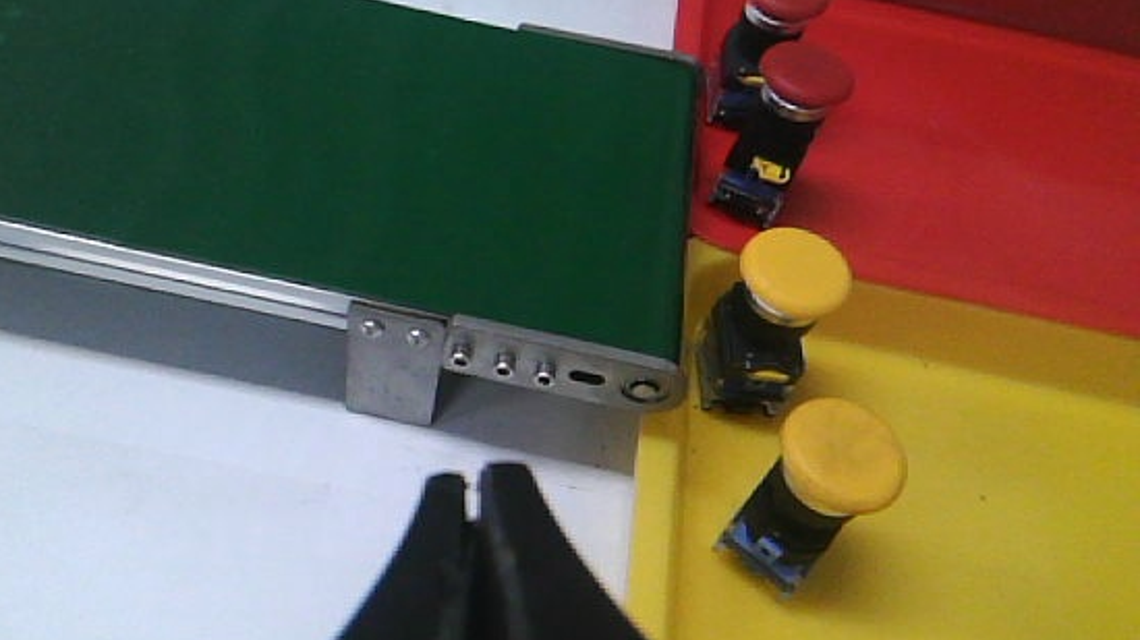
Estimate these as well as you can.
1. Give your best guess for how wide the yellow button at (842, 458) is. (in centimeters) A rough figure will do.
4 cm
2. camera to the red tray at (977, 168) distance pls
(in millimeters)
495 mm
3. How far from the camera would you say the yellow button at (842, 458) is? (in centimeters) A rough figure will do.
30 cm
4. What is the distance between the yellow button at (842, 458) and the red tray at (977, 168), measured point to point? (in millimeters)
255 mm
